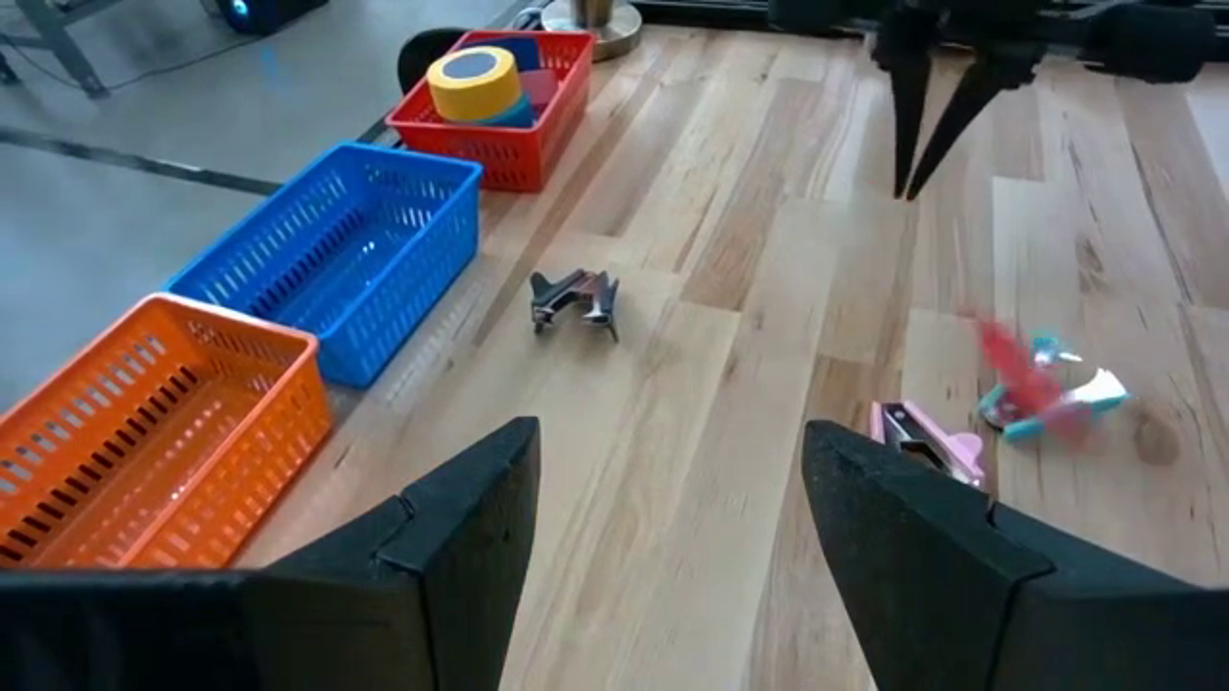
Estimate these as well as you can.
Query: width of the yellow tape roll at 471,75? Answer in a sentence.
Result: The width across the yellow tape roll at 471,75 works out to 2.3 inches.
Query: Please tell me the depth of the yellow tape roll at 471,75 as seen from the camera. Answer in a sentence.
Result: The range from the camera to the yellow tape roll at 471,75 is 16.3 inches.
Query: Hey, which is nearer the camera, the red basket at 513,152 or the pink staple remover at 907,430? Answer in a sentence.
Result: Between the red basket at 513,152 and the pink staple remover at 907,430, the lens is nearest to the pink staple remover.
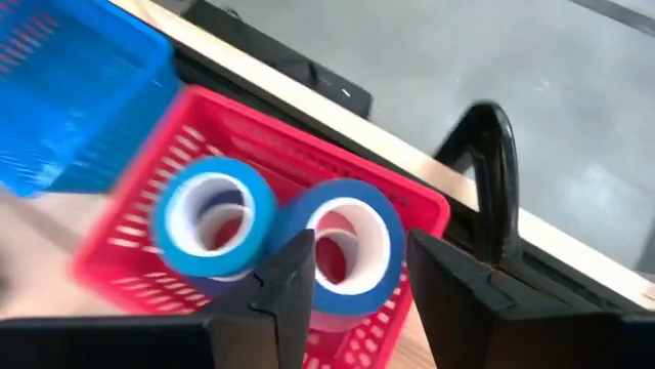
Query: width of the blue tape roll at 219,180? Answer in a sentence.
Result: The width across the blue tape roll at 219,180 works out to 2.3 inches.
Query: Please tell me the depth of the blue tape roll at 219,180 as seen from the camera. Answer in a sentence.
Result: The range from the camera to the blue tape roll at 219,180 is 6.7 inches.
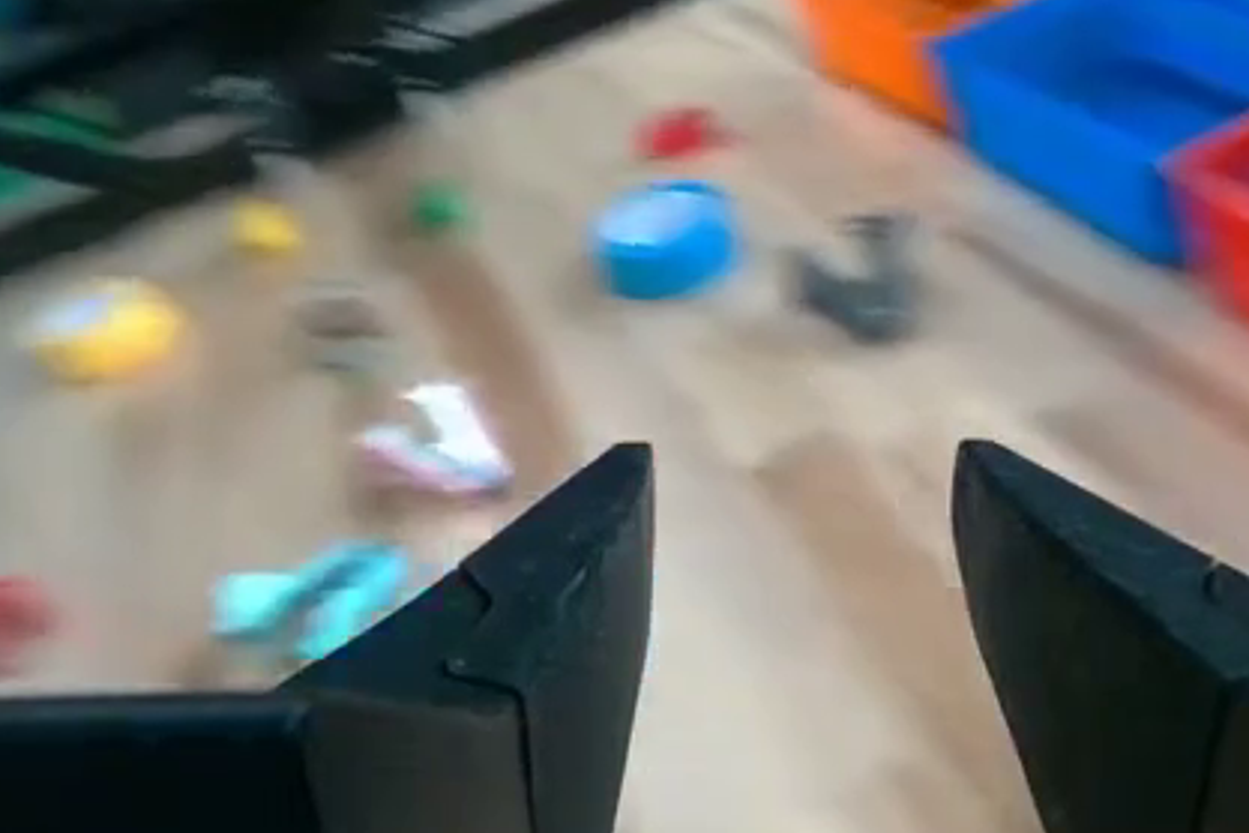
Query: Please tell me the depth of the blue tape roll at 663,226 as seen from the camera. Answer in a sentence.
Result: The range from the camera to the blue tape roll at 663,226 is 17.2 inches.
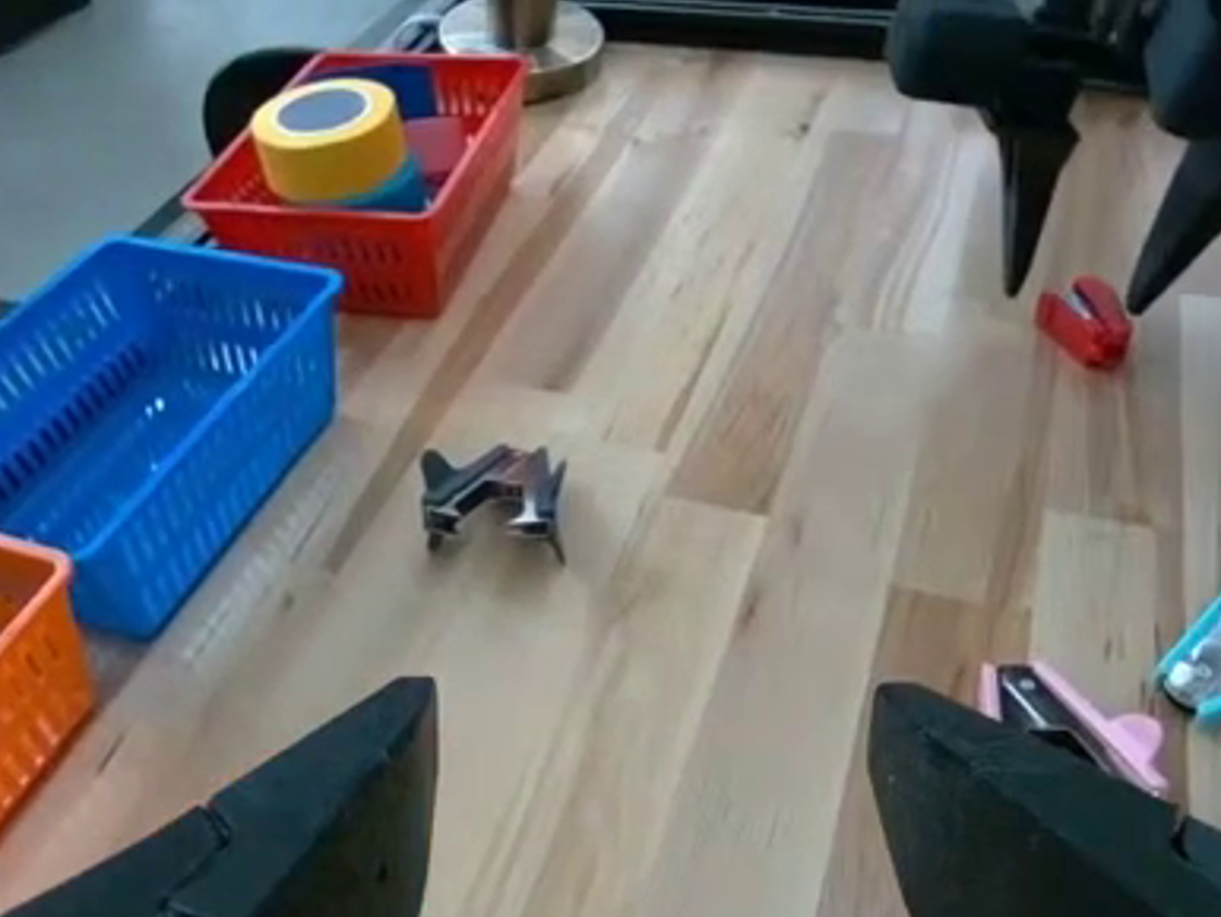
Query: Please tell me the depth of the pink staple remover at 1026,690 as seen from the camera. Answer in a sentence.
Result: The range from the camera to the pink staple remover at 1026,690 is 11.4 inches.
